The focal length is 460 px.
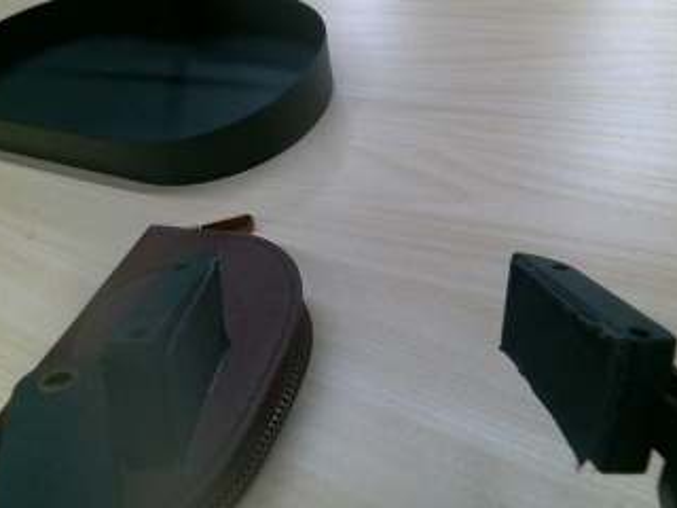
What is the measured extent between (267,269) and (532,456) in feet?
0.34

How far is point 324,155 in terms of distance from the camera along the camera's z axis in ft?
0.79

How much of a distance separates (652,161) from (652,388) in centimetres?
17.5

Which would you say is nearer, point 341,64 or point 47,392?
point 47,392

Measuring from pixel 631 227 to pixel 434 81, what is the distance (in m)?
0.14

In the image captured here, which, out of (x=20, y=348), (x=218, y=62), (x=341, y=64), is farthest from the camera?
(x=218, y=62)

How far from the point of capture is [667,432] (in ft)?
0.23

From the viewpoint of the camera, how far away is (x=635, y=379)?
0.07m

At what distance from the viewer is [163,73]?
31.7cm

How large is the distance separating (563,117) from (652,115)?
1.53 inches

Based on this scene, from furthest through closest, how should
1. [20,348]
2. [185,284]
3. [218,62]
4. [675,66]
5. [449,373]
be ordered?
[218,62], [675,66], [20,348], [449,373], [185,284]

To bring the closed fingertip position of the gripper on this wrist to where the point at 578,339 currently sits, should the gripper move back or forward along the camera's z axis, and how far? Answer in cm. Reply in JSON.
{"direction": "back", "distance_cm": 3.6}

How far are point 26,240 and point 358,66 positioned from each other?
0.702 feet

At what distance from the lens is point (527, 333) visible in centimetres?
9.3

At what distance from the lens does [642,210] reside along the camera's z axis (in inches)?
7.50

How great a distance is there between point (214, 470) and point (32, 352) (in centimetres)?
11.7

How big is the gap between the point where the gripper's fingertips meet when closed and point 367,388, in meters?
0.06

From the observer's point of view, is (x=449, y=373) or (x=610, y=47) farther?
(x=610, y=47)

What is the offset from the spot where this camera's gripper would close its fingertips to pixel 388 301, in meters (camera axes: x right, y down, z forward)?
(0.014, 0.012, 0.069)

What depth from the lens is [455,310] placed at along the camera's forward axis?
0.17m

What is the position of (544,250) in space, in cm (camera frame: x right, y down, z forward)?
(8.2, -0.1, 18.6)

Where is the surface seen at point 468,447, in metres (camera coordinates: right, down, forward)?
(0.041, 0.061, 0.145)

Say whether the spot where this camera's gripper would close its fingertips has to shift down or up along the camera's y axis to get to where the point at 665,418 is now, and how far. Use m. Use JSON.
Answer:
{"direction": "down", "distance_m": 0.018}

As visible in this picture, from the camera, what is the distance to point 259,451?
0.14 metres

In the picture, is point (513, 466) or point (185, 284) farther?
point (513, 466)

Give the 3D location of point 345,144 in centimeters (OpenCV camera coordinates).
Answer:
(0.4, -5.7, 24.2)

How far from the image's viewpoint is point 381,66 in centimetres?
28.4
